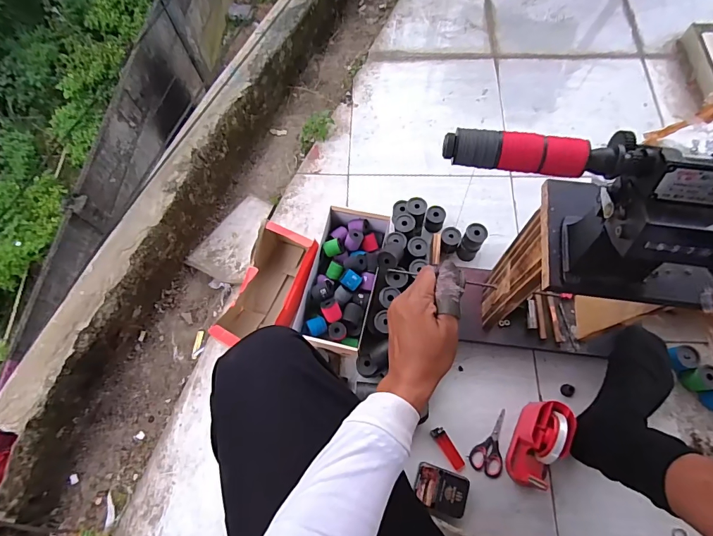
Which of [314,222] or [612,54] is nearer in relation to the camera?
[314,222]

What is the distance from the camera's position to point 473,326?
78.0cm

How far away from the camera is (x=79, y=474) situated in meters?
0.784

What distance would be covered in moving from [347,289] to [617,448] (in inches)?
20.88

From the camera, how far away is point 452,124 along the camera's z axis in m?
1.040

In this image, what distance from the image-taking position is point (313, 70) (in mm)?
1190

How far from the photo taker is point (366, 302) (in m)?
0.800

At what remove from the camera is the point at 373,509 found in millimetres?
375

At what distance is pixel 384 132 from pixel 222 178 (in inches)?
16.98

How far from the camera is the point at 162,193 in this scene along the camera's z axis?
0.856m

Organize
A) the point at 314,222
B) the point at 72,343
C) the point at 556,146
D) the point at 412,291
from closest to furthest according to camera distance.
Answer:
the point at 556,146 → the point at 412,291 → the point at 72,343 → the point at 314,222

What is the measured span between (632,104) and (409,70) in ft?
1.944

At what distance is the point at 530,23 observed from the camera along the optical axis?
1174mm

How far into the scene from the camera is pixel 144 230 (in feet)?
2.709

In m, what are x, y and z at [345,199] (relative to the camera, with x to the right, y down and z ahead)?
(-0.026, -0.165, 0.962)

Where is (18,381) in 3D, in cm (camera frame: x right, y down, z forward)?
(-59.9, 20.2, 70.3)

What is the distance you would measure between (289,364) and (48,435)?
610 millimetres

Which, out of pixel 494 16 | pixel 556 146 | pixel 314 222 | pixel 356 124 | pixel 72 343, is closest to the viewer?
pixel 556 146

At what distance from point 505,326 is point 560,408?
0.547ft

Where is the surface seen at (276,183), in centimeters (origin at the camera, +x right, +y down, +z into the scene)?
(-21.0, -22.2, 104.5)

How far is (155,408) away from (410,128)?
0.896 meters

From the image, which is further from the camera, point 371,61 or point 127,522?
point 371,61

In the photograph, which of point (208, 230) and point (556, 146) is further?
point (208, 230)
